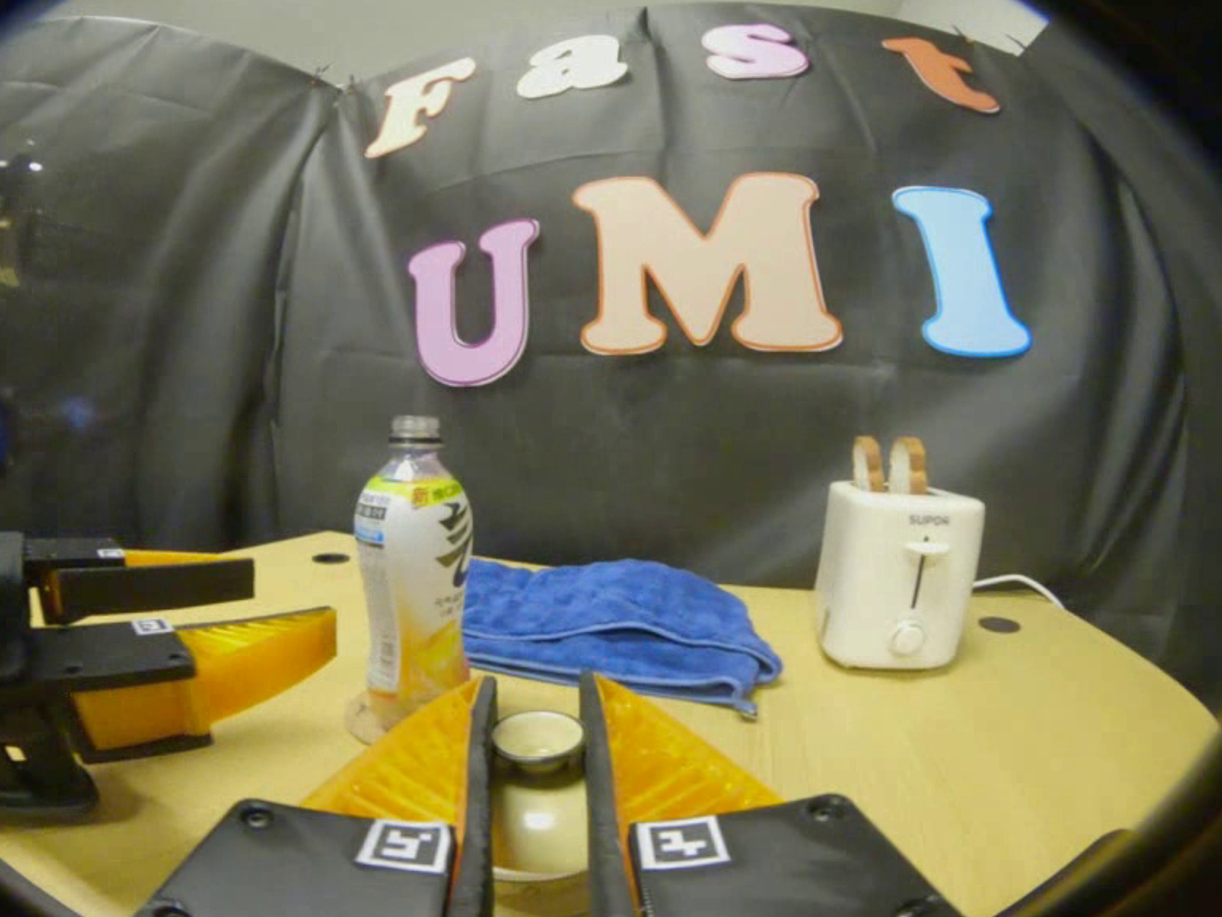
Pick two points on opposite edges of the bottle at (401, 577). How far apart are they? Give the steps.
Actual span ≈ 5.6 cm
Opposite edges: (361, 577), (465, 577)
Apparent span = 465 - 361 = 104 px
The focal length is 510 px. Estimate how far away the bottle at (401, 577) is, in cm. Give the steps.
Depth = focal length × actual span / apparent span = 510 × 5.6 / 104 = 27.5 cm
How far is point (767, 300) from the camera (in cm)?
64.8
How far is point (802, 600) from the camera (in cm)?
56.4
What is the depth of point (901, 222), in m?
0.525
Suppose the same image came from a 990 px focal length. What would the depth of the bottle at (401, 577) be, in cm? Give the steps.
Depth = focal length × actual span / apparent span = 990 × 5.6 / 104 = 53.3 cm
